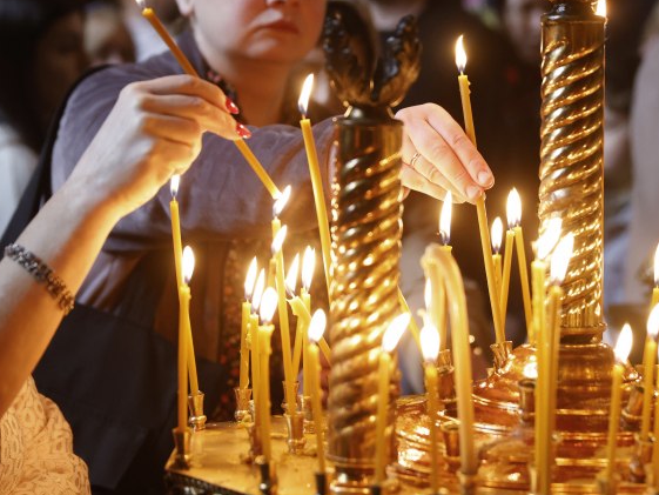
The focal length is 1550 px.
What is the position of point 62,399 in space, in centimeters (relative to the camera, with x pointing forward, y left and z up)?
(227, 39, -22)

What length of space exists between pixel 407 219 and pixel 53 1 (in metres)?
1.31

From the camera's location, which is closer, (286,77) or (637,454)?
(637,454)

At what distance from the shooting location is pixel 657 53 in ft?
10.8

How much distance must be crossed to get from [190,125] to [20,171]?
2135mm

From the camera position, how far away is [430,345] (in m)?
1.34

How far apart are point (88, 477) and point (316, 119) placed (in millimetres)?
1020

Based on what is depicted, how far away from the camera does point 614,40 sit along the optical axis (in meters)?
5.00

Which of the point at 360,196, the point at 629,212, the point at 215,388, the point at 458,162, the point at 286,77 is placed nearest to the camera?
the point at 360,196

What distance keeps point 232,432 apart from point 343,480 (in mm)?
297

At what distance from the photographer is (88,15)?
14.8 feet

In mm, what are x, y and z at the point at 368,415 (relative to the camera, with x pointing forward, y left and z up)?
(1385, -35, -149)

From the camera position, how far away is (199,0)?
2586 mm

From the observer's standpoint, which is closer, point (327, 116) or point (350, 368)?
point (350, 368)

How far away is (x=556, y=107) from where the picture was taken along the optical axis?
59.7 inches

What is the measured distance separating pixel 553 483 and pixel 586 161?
0.33 m

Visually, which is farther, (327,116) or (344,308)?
(327,116)

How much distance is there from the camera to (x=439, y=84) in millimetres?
3376

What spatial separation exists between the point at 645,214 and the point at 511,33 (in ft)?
4.40

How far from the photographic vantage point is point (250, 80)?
2.59 metres

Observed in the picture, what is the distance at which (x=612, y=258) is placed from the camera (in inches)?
160

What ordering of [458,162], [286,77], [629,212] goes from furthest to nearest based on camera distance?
[629,212] → [286,77] → [458,162]

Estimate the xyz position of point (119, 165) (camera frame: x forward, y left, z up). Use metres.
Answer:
(1.42, 0.19, 0.07)
